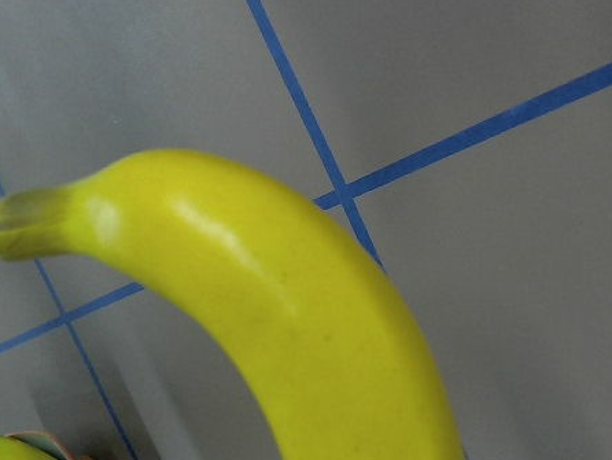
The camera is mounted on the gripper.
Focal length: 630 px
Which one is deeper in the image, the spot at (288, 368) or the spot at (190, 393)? spot at (190, 393)
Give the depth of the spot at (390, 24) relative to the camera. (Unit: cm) 36.1
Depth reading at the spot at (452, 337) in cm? 39.7
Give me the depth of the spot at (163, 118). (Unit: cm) 49.5
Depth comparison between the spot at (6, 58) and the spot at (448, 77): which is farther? spot at (6, 58)
